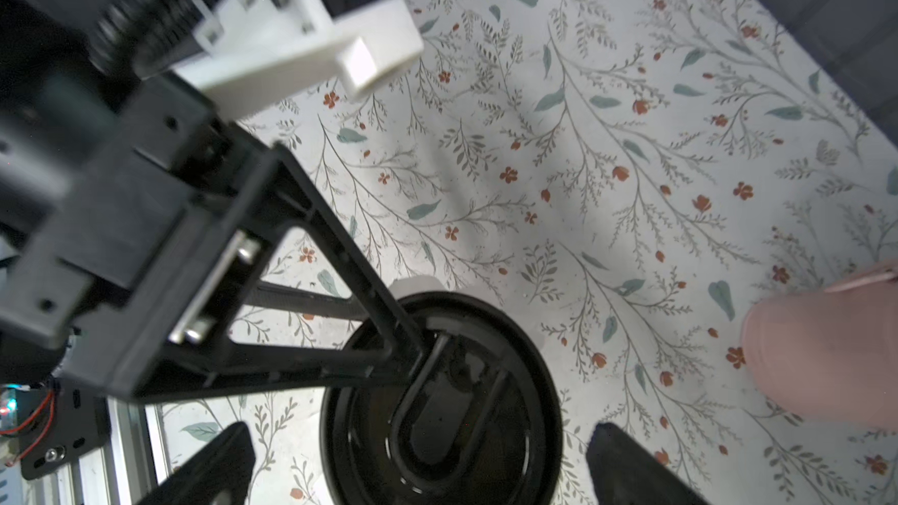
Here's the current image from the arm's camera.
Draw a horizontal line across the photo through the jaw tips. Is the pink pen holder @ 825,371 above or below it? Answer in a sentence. The pink pen holder @ 825,371 appears above the jaw tips in the photo.
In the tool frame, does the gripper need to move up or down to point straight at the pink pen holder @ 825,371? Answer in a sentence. You'd move down.
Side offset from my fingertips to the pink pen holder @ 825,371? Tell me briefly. About 256 millimeters right, I think.
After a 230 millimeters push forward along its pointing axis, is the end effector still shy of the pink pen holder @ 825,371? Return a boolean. False
